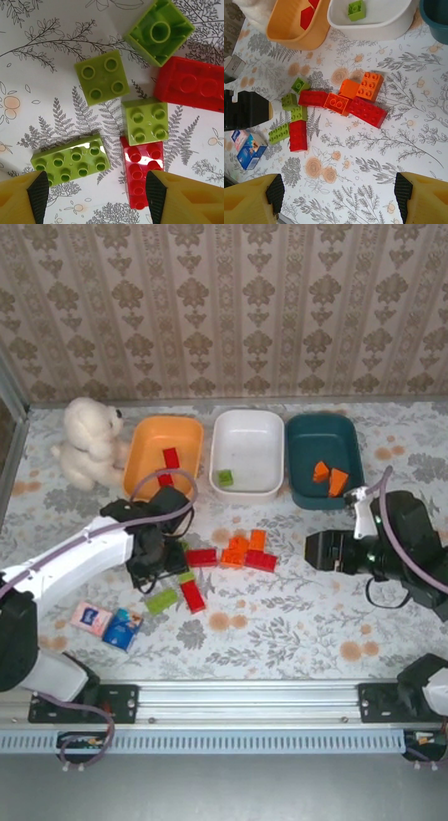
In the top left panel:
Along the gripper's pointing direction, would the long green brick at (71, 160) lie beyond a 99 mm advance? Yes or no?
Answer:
no
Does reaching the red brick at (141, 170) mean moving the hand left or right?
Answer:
right
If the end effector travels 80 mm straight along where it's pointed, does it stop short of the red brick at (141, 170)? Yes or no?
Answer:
no
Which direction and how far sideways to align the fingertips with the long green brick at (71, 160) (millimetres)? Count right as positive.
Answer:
-21
